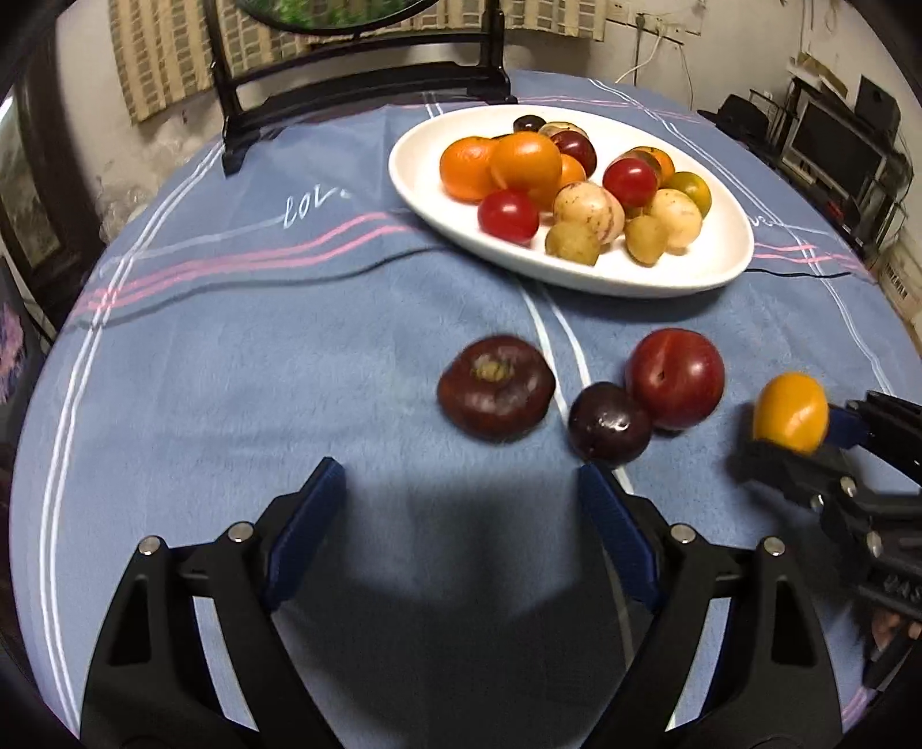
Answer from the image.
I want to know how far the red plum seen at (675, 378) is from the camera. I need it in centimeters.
11
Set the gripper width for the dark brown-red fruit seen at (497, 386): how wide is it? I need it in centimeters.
4
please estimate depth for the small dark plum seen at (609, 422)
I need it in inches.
4
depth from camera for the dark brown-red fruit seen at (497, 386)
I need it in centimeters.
12
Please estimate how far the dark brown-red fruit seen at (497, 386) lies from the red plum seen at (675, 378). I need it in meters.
0.06
